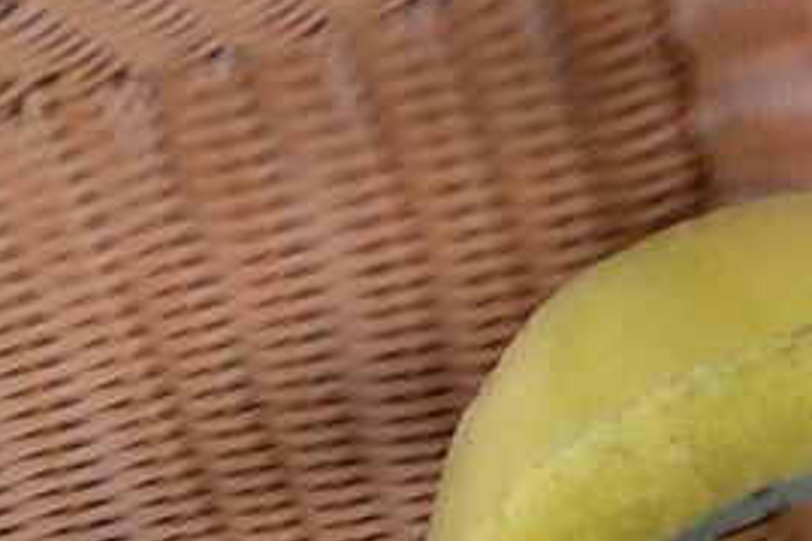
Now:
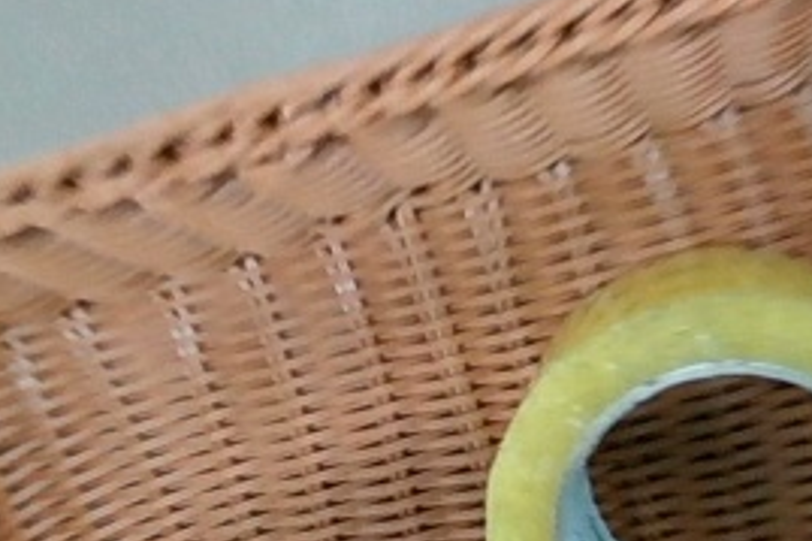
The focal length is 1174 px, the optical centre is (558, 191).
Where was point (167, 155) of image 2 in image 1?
out of view
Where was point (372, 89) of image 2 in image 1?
out of view
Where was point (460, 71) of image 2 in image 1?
out of view
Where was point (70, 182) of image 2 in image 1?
out of view
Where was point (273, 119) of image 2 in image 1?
out of view
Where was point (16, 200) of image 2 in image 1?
out of view
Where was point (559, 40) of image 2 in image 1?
out of view
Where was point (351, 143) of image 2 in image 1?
out of view
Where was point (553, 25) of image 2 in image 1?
out of view
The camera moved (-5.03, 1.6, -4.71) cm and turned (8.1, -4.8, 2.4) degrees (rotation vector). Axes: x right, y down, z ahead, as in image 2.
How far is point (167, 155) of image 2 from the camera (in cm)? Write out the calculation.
In image 1: out of view, so can't triangulate
Depth by eye: about 25.3 cm
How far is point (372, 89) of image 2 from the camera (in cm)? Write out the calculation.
In image 1: out of view, so can't triangulate
Depth by eye: about 24.7 cm
